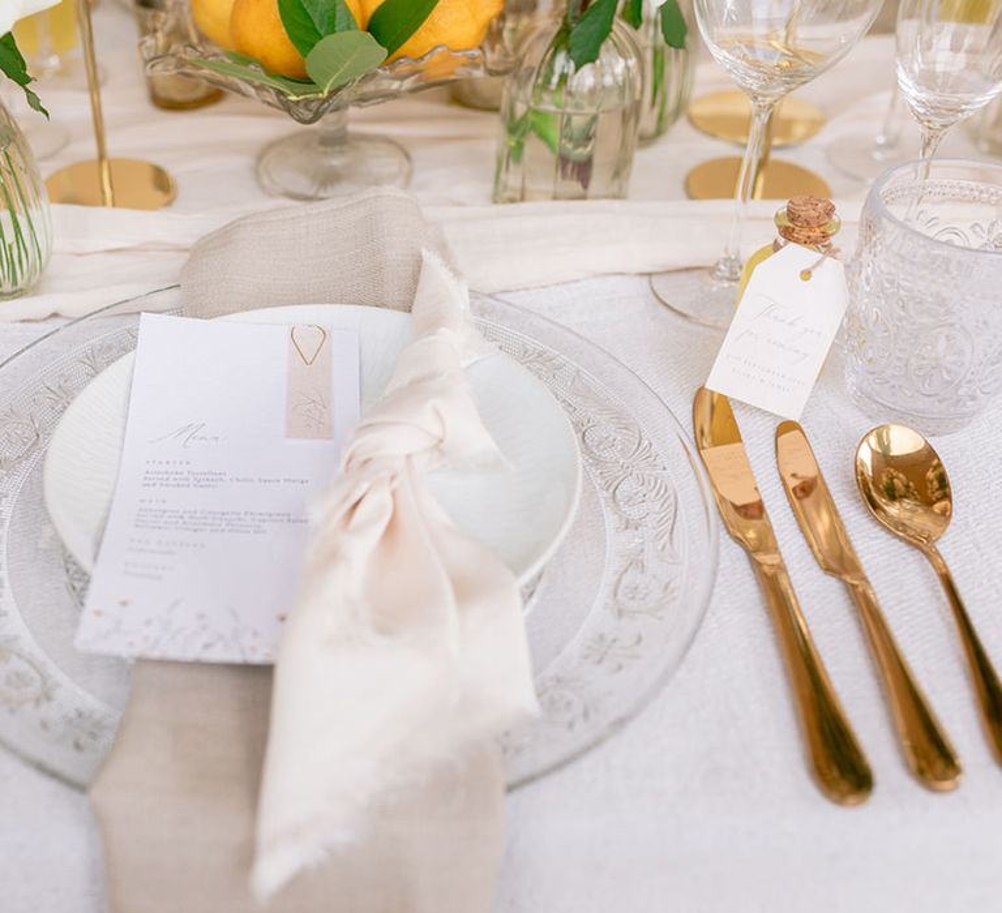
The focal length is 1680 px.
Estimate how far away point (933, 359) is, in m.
0.754
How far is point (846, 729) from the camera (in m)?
0.627
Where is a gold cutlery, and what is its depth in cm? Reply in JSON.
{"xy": [783, 603], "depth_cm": 67.5}
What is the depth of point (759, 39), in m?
0.795
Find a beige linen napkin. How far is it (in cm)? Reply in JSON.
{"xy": [222, 708], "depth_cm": 59.8}
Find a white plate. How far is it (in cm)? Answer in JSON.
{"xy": [467, 497], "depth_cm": 67.2}
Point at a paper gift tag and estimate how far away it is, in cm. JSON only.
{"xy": [782, 331], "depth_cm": 76.5}
